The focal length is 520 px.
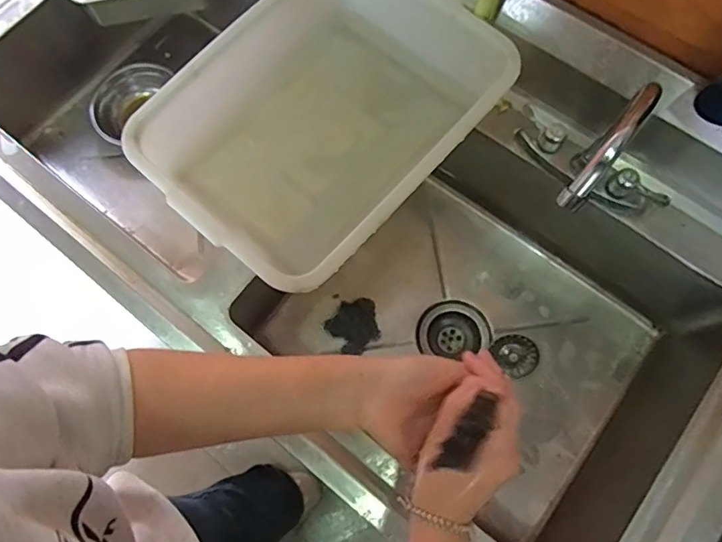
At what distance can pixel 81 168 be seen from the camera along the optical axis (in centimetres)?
85.7

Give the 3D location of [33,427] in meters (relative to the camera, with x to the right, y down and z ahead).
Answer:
(-0.176, 0.084, 0.271)

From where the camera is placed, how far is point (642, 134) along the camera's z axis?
706 mm

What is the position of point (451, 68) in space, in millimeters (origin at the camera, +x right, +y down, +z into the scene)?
(110, -250, 646)

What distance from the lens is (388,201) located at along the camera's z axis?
21.76 inches

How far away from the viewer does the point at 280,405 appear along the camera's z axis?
397mm

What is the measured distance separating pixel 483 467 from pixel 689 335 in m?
0.49

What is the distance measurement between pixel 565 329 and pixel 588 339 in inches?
1.36

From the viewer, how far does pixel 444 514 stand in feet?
1.31

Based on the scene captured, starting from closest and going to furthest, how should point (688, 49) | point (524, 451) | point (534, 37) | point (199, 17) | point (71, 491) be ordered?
point (71, 491), point (688, 49), point (534, 37), point (524, 451), point (199, 17)

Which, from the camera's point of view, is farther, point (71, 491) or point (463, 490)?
point (463, 490)

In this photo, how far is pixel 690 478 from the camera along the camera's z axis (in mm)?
584

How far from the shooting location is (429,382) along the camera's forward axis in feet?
1.37

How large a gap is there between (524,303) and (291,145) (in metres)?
0.43

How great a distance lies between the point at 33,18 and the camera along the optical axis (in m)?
0.74

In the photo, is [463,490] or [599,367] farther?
[599,367]

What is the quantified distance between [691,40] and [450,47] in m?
0.25

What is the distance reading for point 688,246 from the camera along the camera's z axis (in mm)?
674

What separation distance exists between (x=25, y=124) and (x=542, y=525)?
1035 millimetres

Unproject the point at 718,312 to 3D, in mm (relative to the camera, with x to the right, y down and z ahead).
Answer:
(441, 51, 678)

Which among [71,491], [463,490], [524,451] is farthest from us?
[524,451]

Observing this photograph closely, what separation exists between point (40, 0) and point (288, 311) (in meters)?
0.59

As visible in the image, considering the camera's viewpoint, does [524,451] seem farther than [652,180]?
Yes
